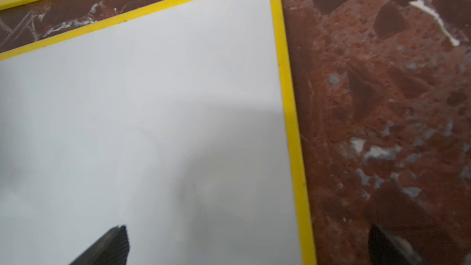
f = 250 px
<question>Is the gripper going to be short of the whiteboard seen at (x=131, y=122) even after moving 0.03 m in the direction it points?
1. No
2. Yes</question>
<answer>2</answer>
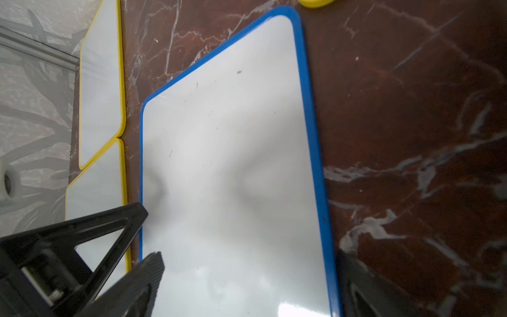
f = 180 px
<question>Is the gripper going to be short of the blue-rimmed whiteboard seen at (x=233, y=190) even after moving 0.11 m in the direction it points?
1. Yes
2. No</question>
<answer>2</answer>
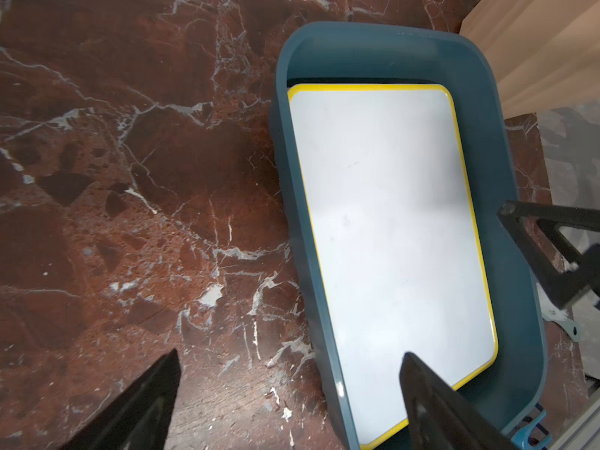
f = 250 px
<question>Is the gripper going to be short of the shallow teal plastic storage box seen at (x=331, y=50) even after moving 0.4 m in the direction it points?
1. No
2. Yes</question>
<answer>1</answer>
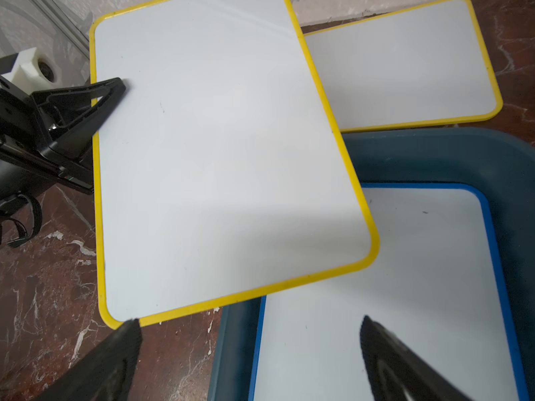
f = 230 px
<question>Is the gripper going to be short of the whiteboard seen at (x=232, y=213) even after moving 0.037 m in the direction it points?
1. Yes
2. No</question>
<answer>1</answer>
